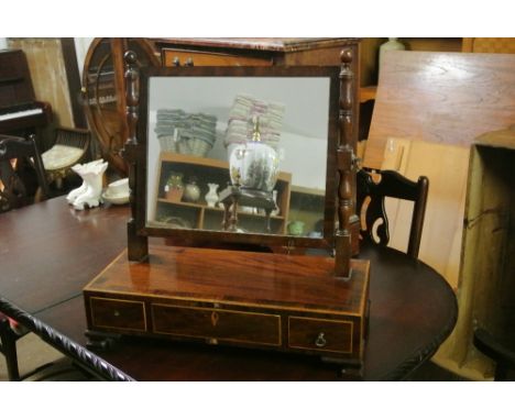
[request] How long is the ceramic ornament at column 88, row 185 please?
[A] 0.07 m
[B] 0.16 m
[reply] B
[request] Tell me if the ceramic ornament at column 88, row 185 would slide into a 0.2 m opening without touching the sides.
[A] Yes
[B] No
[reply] A
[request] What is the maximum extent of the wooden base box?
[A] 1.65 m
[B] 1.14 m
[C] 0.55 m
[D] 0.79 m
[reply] C
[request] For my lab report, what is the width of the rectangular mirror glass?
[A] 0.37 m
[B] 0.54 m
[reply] A
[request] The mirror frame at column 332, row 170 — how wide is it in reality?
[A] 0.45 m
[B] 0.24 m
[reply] A
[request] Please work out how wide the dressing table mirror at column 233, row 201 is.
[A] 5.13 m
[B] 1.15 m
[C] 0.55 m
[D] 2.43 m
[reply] C
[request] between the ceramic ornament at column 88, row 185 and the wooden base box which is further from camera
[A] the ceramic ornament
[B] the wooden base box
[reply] A
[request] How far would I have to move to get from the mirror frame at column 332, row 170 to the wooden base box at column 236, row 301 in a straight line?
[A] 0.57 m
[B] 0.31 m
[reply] B
